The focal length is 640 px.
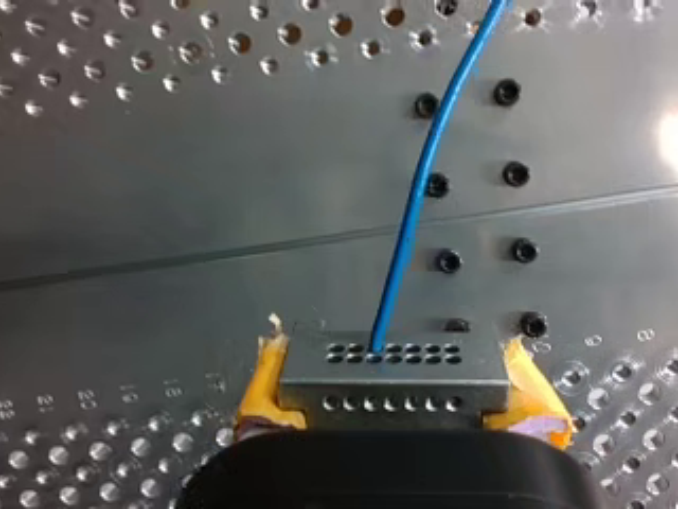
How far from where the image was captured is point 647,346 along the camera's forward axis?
246 millimetres

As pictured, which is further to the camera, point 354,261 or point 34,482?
point 34,482

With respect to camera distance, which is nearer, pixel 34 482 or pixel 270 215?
pixel 270 215

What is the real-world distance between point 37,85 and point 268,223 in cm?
10.8

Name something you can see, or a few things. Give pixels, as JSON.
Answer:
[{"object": "blue cable", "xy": [422, 189]}, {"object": "grey connector", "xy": [390, 372]}]

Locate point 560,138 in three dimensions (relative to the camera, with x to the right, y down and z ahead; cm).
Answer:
(8.4, -4.4, 23.9)

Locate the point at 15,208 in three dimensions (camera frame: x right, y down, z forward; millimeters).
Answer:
(-135, -19, 280)

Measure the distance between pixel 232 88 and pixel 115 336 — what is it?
11.7 cm

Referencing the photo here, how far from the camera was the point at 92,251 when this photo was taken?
27.8 cm

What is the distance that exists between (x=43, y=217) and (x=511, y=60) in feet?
0.660

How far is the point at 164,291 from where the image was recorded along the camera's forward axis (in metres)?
0.276

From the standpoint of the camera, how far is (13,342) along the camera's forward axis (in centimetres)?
29.2

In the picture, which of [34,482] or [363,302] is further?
[34,482]

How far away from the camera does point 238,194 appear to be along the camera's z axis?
10.37 inches

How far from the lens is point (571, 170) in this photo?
0.240m

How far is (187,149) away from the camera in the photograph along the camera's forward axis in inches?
10.38

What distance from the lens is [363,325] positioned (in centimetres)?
26.5

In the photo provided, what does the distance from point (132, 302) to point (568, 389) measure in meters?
0.187
